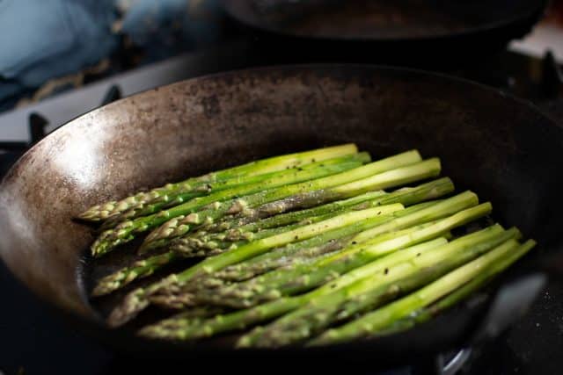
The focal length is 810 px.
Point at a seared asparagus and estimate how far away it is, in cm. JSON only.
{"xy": [216, 176], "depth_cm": 45.7}
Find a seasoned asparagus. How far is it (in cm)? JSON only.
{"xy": [269, 263], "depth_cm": 38.6}
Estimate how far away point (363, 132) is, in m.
0.497
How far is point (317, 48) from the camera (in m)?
0.536
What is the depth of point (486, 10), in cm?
60.9
